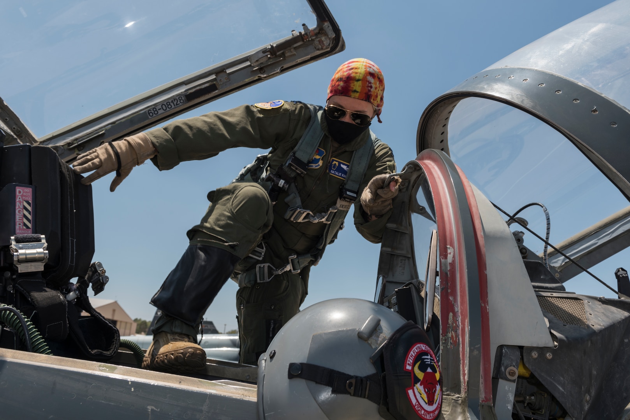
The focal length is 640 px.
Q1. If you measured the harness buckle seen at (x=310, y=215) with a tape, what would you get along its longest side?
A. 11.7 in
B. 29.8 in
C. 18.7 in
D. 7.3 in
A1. D.

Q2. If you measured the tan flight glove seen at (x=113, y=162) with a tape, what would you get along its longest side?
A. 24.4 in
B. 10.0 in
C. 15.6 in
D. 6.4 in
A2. B.

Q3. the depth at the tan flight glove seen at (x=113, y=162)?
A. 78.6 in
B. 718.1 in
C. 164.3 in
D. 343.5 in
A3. A.

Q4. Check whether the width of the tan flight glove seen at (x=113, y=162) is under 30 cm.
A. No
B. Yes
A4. B.

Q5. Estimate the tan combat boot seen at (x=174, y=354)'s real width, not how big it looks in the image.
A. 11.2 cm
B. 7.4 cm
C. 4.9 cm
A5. A.

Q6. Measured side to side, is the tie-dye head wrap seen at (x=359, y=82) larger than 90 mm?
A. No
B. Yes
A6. B.

